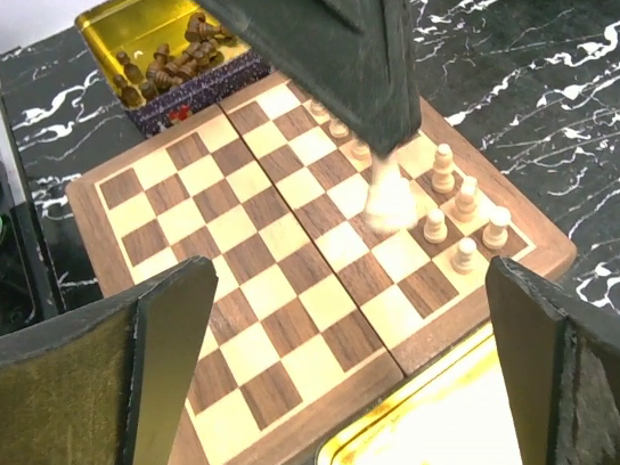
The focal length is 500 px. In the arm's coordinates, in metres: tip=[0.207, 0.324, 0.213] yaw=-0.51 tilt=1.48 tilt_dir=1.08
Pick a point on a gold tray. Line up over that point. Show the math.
Gold tray: at (438, 431)
Spot straight below the gripper: (392, 397)
Gap right in the image ≈ 0.025 m
Gap up in the image ≈ -0.012 m
Image right, in the arm's axes = (cos(yaw), sin(yaw)) = (cos(-0.51), sin(-0.51)) = (0.873, -0.488)
Image up, in the arm's axes = (-sin(yaw), cos(yaw)) = (0.488, 0.873)
Move = gap right · image right + gap up · image up = 0.025 · (0.873, -0.488) + (-0.012) · (0.488, 0.873) = (0.016, -0.023) m
New position = tip + move = (0.207, 0.324) + (0.016, -0.023) = (0.223, 0.301) m
Distance to move = √(0.016² + (-0.023)²) = 0.028 m
Lined up before the move (within 0.02 m)? 0.028 ≥ 0.02, so no
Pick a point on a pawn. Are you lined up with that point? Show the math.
Pawn: at (495, 231)
Spot straight below the gripper: (392, 397)
Gap right in the image ≈ 0.071 m
Gap up in the image ≈ 0.102 m
Image right, in the arm's axes = (cos(yaw), sin(yaw)) = (cos(-0.51), sin(-0.51)) = (0.873, -0.488)
Image up, in the arm's axes = (-sin(yaw), cos(yaw)) = (0.488, 0.873)
Move = gap right · image right + gap up · image up = 0.071 · (0.873, -0.488) + 0.102 · (0.488, 0.873) = (0.112, 0.054) m
New position = tip + move = (0.207, 0.324) + (0.112, 0.054) = (0.319, 0.378) m
Distance to move = √(0.112² + 0.054²) = 0.124 m
Lined up (within 0.02 m)? 0.124 ≥ 0.02, so no
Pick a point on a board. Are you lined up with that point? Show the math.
Board: at (179, 201)
Spot straight below the gripper: (392, 397)
Gap right in the image ≈ -0.162 m
Gap up in the image ≈ 0.154 m
Image right, in the arm's axes = (cos(yaw), sin(yaw)) = (cos(-0.51), sin(-0.51)) = (0.873, -0.488)
Image up, in the arm's axes = (-sin(yaw), cos(yaw)) = (0.488, 0.873)
Move = gap right · image right + gap up · image up = -0.162 · (0.873, -0.488) + 0.154 · (0.488, 0.873) = (-0.066, 0.213) m
New position = tip + move = (0.207, 0.324) + (-0.066, 0.213) = (0.141, 0.537) m
Distance to move = √((-0.066)² + 0.213²) = 0.223 m
Lined up (within 0.02 m)? 0.223 ≥ 0.02, so no
